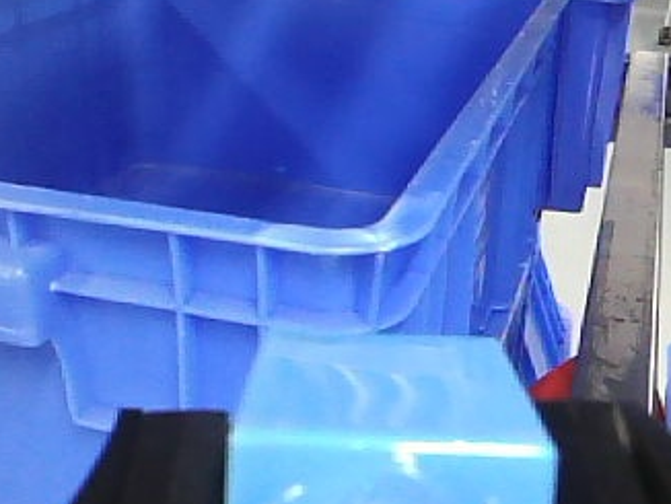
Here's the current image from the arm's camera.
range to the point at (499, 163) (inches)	18.0
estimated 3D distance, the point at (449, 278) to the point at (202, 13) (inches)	15.8
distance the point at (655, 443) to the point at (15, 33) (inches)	22.3
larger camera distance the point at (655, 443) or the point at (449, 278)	point at (449, 278)
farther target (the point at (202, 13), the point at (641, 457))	point at (202, 13)
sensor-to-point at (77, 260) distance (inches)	12.1
